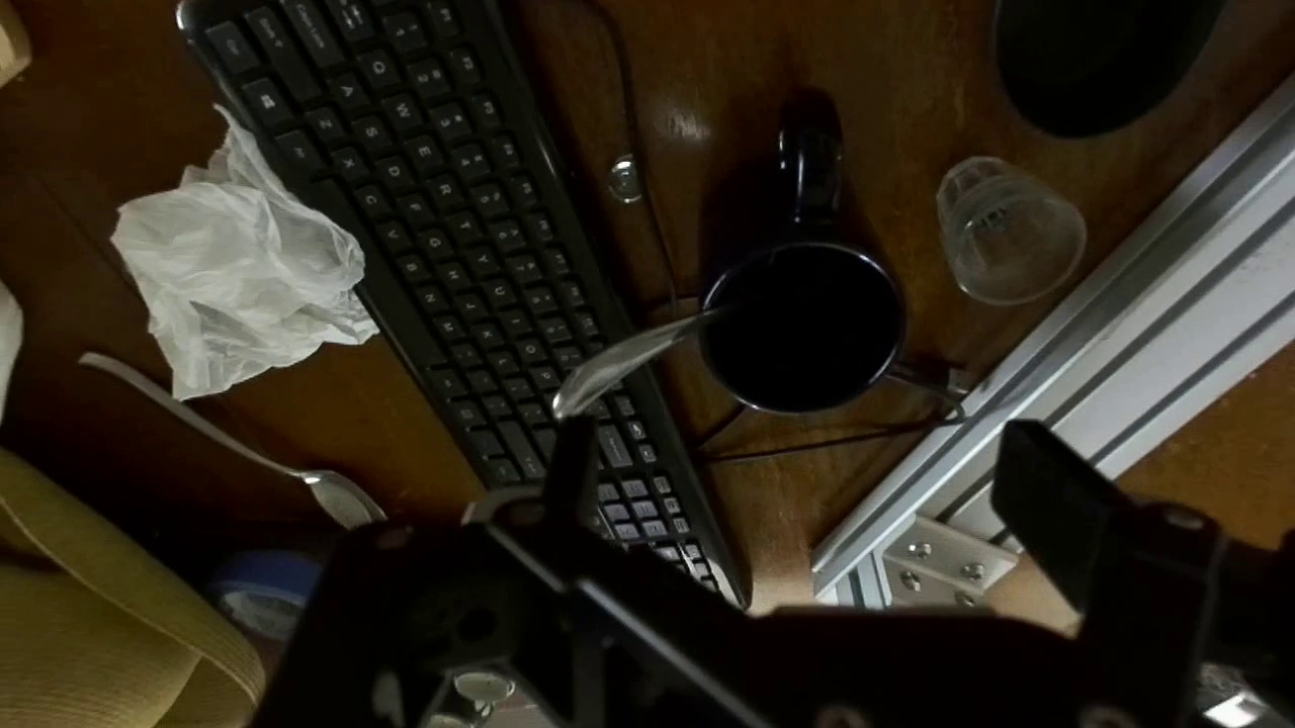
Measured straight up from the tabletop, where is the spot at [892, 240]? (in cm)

0.0 cm

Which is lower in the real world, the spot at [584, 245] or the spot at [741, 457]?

The spot at [741, 457]

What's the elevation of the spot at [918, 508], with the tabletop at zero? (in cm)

3.0 cm

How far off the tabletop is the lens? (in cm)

34.2 cm

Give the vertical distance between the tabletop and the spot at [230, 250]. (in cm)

1.7 cm

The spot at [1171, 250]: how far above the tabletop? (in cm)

3.0 cm

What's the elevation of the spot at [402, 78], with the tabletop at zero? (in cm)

2.7 cm

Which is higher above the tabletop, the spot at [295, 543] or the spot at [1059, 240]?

The spot at [1059, 240]

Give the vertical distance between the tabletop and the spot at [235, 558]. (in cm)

2.7 cm

